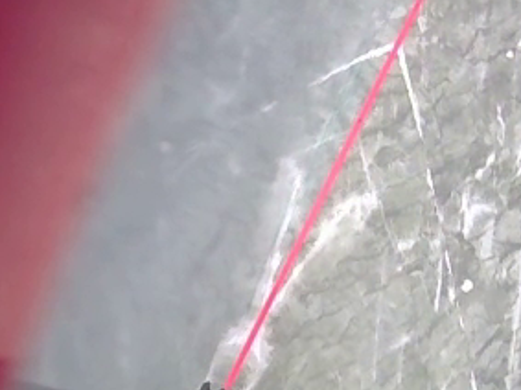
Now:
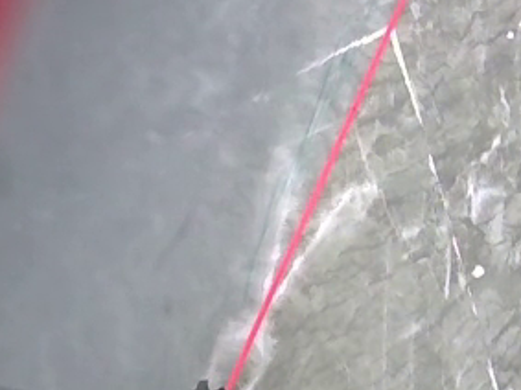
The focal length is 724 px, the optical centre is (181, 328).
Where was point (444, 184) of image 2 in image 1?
[440, 199]
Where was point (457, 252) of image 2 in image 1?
[448, 266]
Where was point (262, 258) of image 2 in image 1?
[263, 265]
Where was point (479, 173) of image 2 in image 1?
[473, 189]
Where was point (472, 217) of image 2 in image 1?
[464, 232]
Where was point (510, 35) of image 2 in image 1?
[510, 54]
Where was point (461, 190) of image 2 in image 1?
[455, 205]
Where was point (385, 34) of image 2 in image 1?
[393, 48]
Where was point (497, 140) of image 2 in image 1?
[492, 157]
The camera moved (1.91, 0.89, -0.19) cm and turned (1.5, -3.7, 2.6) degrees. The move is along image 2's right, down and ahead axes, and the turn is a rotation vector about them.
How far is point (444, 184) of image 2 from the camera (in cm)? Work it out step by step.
In image 1: (440, 199)
Lens distortion: small
Without the rotation = (440, 199) rotated by (-1.5, 3.7, -2.6) degrees = (487, 203)
Shift in x = 487 - 444 = 43 px
Pixels from centre = 487 - 181 = 306 px
Depth = (focal length * move right - pixels from centre * move ahead) / shift = (724 * 1.91 - 306 * (-0.19)) / 43 = (1382.84 - (-58.14)) / 43 = 1440.98 / 43 = 33.5 cm
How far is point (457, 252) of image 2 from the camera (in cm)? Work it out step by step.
In image 1: (448, 266)
Lens distortion: small
Without the rotation = (448, 266) rotated by (-1.5, 3.7, -2.6) degrees = (499, 270)
Shift in x = 499 - 457 = 42 px
Pixels from centre = 499 - 181 = 318 px
Depth = (focal length * move right - pixels from centre * move ahead) / shift = (724 * 1.91 - 318 * (-0.19)) / 42 = (1382.84 - (-60.42)) / 42 = 1443.26 / 42 = 34.4 cm
